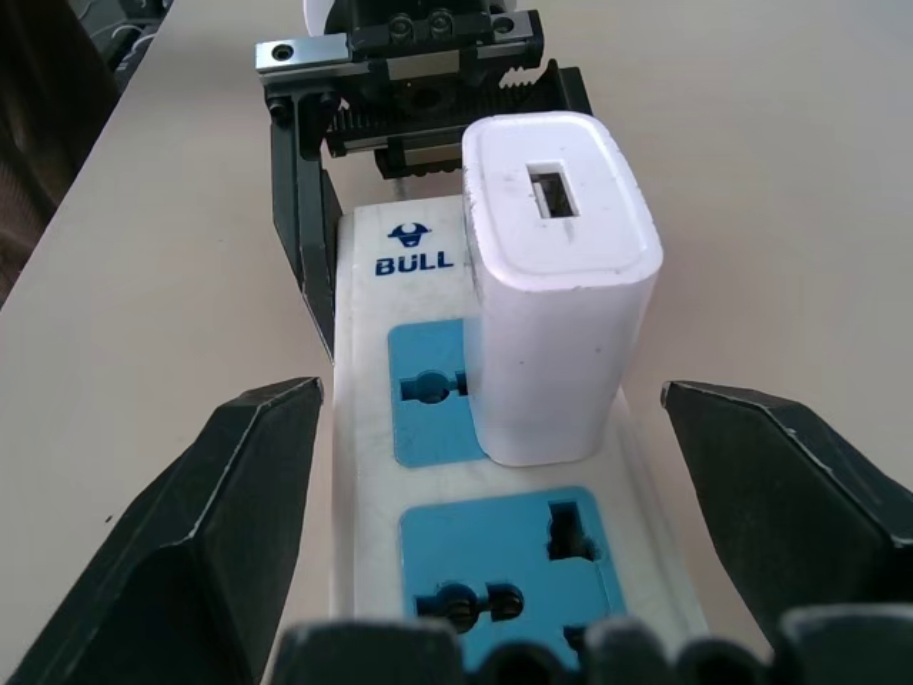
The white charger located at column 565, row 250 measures 0.025 m across.
